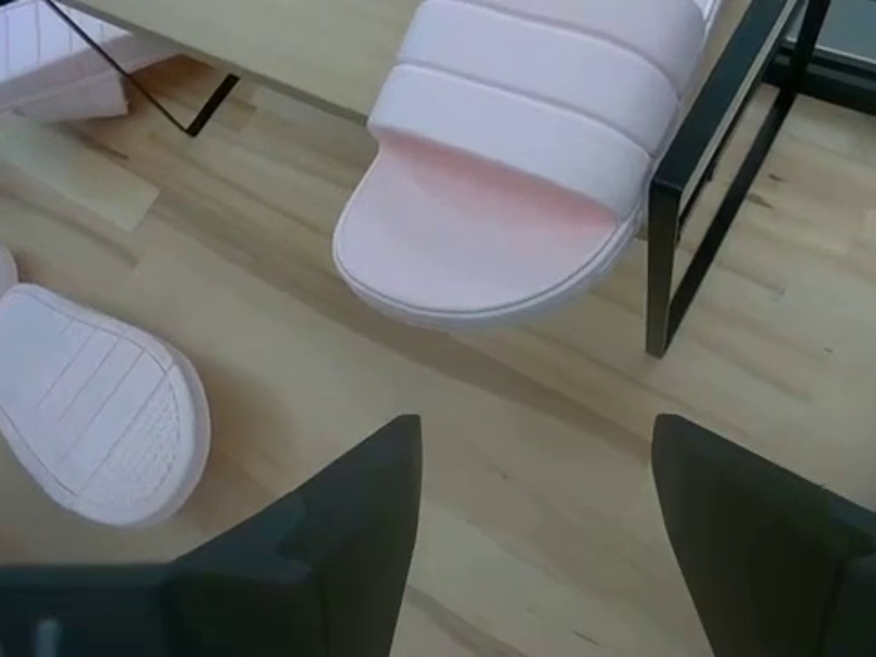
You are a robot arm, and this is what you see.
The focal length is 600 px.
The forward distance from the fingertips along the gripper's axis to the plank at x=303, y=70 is 0.211 metres.
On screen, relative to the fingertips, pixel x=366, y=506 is lower.
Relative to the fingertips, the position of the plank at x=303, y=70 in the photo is higher.
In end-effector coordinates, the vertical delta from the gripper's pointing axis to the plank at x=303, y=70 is 0.074 metres up.
